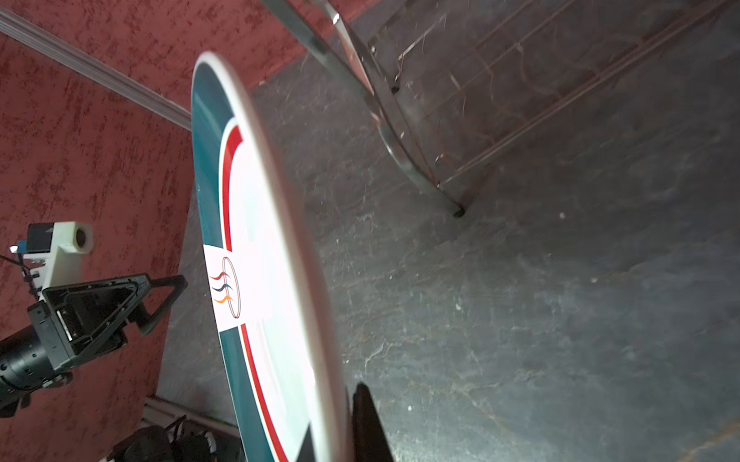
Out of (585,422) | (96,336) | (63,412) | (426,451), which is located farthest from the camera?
(63,412)

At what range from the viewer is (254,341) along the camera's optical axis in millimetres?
192

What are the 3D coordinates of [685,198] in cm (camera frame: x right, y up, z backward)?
(26.9, 2.5, -29.2)

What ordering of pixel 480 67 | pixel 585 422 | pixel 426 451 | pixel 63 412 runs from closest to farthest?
1. pixel 585 422
2. pixel 426 451
3. pixel 480 67
4. pixel 63 412

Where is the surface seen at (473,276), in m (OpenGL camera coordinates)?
(0.118, -0.049, -0.368)

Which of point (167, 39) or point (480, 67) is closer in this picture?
point (480, 67)

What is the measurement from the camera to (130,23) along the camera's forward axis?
613 mm

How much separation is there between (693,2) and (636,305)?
0.274 metres

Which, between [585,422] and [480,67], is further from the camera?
[480,67]

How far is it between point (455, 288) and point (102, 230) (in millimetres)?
810

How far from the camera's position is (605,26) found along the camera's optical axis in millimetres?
358

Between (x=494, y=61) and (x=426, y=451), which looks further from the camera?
(x=494, y=61)

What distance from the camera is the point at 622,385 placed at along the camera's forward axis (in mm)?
283

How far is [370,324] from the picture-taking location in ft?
1.389

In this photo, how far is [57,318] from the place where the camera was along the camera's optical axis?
23.6 cm

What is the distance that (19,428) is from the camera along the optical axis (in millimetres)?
523

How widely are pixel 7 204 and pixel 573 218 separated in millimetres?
962

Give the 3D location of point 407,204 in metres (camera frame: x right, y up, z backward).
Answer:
(0.050, 0.035, -0.438)

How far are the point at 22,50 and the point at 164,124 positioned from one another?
305 millimetres

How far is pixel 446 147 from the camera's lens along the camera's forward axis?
427 mm

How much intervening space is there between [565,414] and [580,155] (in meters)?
0.237

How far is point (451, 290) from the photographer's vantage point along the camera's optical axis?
1.239ft

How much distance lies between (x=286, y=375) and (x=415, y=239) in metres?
0.286
